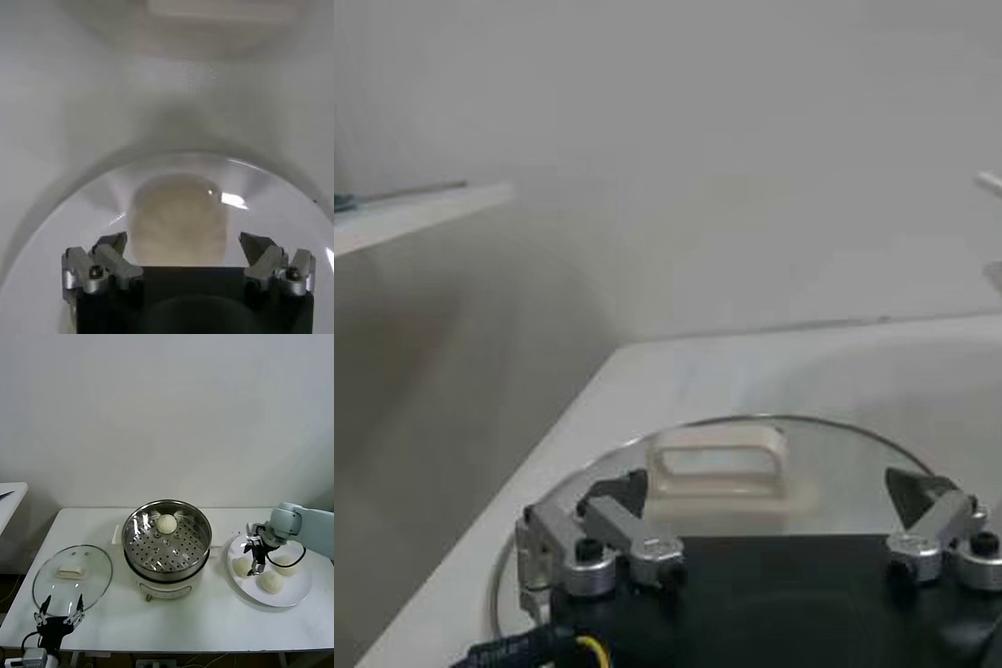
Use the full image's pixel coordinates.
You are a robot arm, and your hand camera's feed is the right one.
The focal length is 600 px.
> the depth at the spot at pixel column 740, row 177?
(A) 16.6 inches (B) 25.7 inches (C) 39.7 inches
(B) 25.7 inches
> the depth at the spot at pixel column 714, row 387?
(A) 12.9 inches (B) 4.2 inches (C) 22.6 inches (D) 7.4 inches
(C) 22.6 inches
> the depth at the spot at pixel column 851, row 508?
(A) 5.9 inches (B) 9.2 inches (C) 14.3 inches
(C) 14.3 inches
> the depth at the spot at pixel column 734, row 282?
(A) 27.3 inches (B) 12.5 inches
(A) 27.3 inches
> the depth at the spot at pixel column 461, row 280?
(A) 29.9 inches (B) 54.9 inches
(A) 29.9 inches
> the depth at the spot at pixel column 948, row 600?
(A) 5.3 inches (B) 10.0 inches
(A) 5.3 inches
